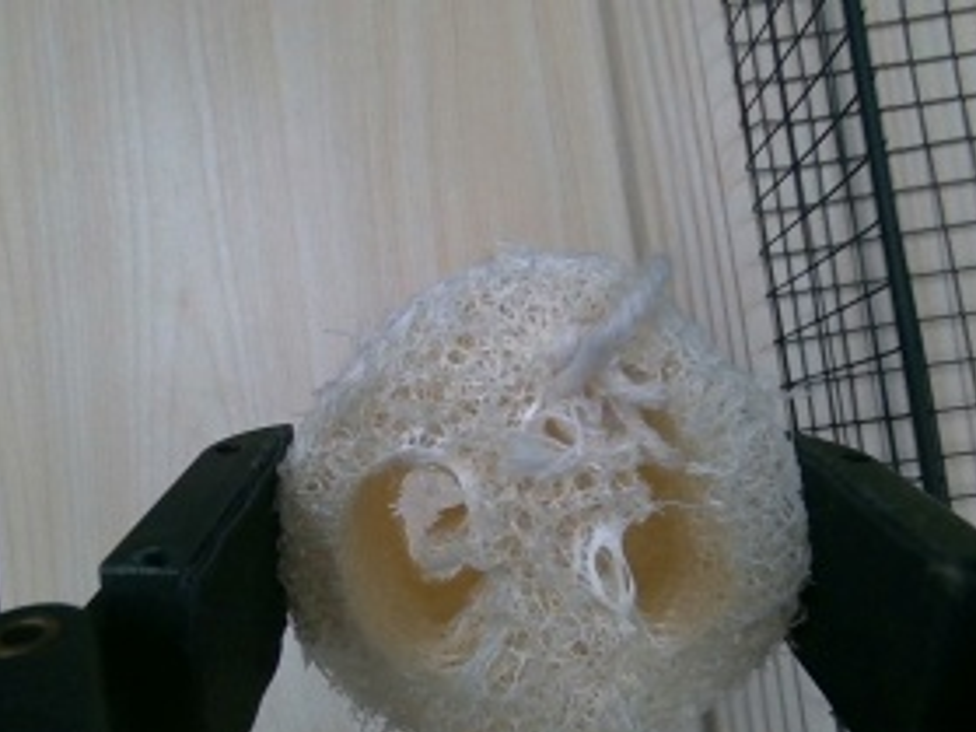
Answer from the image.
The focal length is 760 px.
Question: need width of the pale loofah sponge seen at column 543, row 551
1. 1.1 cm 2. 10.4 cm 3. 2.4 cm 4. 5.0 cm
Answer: 4

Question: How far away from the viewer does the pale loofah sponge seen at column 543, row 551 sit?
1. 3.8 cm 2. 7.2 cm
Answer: 2

